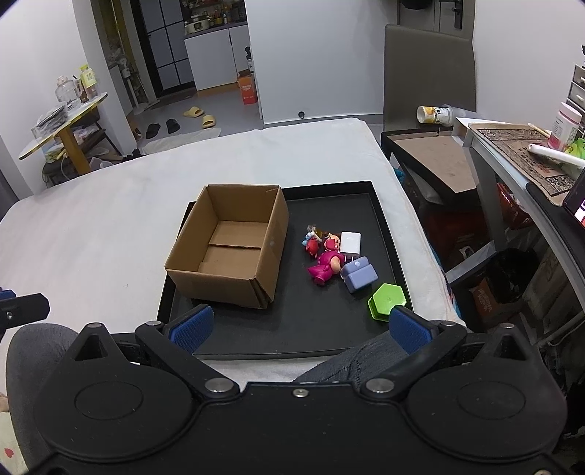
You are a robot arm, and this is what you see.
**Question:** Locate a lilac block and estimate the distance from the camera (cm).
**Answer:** (360, 274), 38.9 cm

